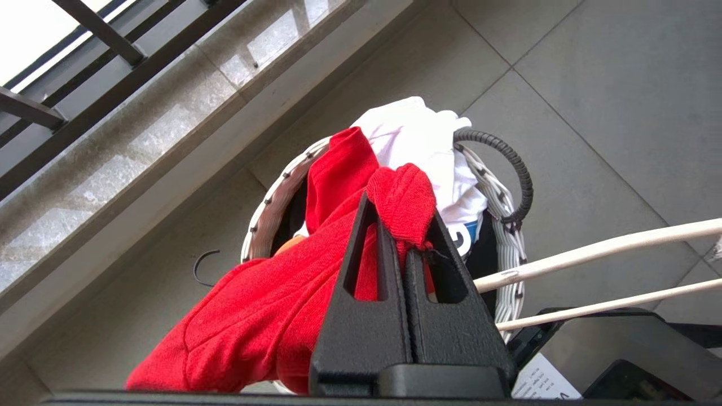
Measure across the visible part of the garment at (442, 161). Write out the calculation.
Actual size ≈ 17.7 cm
Opposite edges: (390, 103), (484, 209)
Size in pixels = sqrt((484 - 390)^2 + (209 - 103)^2) = 142 px
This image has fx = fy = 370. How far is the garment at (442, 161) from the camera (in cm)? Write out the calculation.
Distance from the camera = focal length * actual size / size in pixels = 370 * 17.7 / 142 = 46.1 cm
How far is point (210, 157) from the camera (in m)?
0.678
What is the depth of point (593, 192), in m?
0.831
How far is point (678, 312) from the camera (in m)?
0.811
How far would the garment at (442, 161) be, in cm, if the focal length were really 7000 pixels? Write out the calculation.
Distance from the camera = focal length * actual size / size in pixels = 7000 * 17.7 / 142 = 872.5 cm
